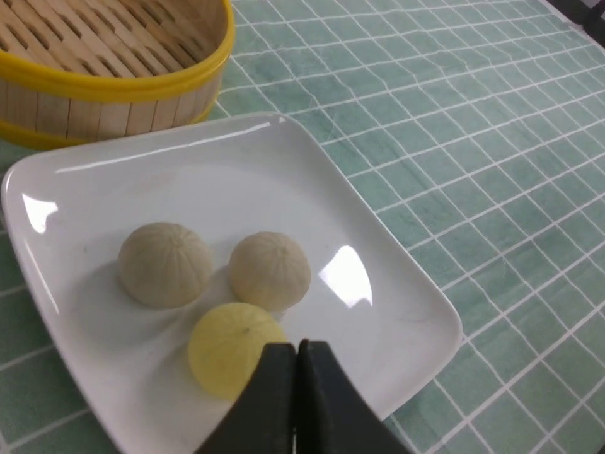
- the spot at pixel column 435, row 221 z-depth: 46.4 cm.
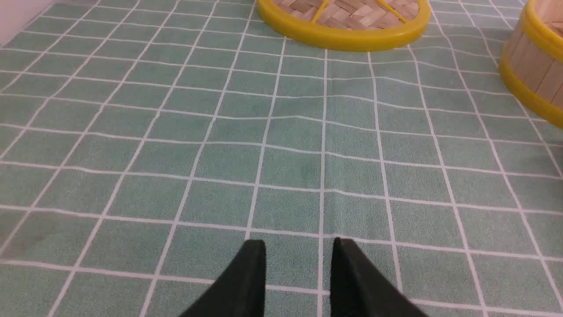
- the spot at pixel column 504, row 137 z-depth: 28.7 cm.
